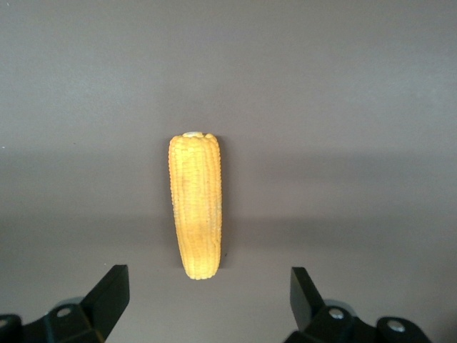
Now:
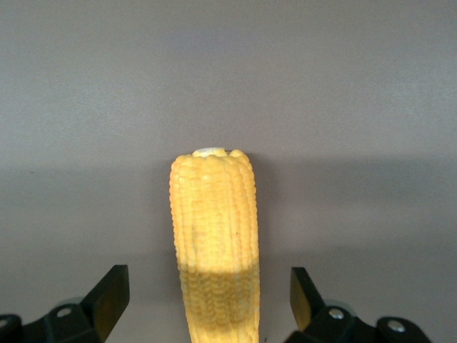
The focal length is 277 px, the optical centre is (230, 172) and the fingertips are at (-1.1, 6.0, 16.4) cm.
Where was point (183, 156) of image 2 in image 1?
[177, 136]
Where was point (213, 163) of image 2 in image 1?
[195, 141]
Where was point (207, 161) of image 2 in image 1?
[191, 140]
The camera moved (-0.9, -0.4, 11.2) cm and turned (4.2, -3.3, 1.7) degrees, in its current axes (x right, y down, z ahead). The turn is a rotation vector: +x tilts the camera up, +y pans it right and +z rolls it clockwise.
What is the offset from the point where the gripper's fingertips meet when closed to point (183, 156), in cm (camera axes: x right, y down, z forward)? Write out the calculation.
Match in image 1: (177, 136)
Lens distortion: small
Without the rotation = (177, 136) rotated by (-4.2, 3.3, -1.7) degrees = (193, 158)
Disparity in x = 193 − 183 = 10 px
Pixels from centre = 193 − 230 = -37 px
Depth = (focal length × move right − pixels from centre × move ahead) / disparity = (277 × (-0.9) − (-37) × 11.2) / 10 = (-249.3 − (-414.4)) / 10 = 165.1 / 10 = 16.5 cm
Right of the camera = (x − centre x) × depth / focal length = (183 − 230) × 16.5 / 277 = -2.8 cm
Down from the camera = (y − centre y) × depth / focal length = (156 − 172) × 16.5 / 277 = -1.0 cm
Offset = (right, down, depth) − fingertips = (-2.8, -1.0, 16.5) − (-1.1, 6.0, 16.4) = (-1.7, -7.0, 0.1) cm
Between the fingers? no
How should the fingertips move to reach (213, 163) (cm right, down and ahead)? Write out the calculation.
Match in image 1: (195, 141)
Lens distortion: small
Without the rotation = (195, 141) rotated by (-4.2, 3.3, -1.7) degrees = (211, 162)
Disparity in x = 211 − 213 = -2 px, too small to triangulate
Estimated depth ≈ 15.2 cm
Right of the camera = (x − centre x) × depth / focal length = (213 − 230) × 15.2 / 277 = -0.9 cm
Down from the camera = (y − centre y) × depth / focal length = (163 − 172) × 15.2 / 277 = -0.5 cm
Offset = (right, down, depth) − fingertips = (-0.9, -0.5, 15.2) − (-1.1, 6.0, 16.4) = (0.2, -6.5, -1.2) cm
Between the fingers? no
